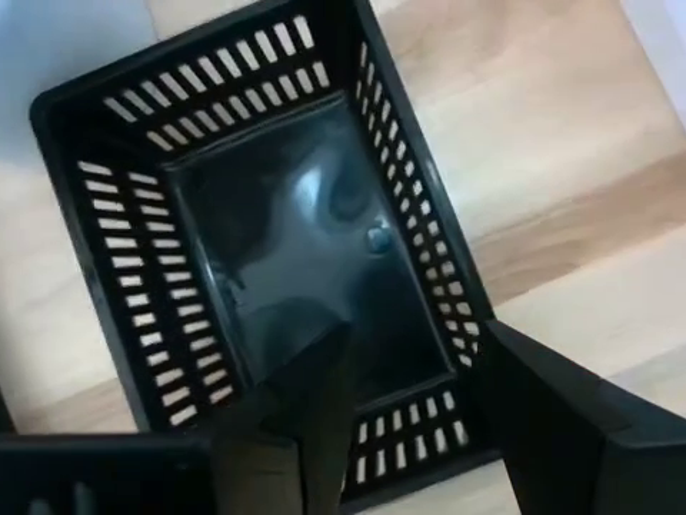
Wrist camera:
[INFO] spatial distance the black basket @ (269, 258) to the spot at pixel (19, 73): 10.7 cm
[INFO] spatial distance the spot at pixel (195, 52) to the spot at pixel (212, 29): 1.0 cm
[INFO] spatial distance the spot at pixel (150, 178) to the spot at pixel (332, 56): 9.1 cm
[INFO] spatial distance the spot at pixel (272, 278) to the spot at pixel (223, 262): 2.2 cm
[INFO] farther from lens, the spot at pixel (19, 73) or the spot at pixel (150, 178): The spot at pixel (150, 178)
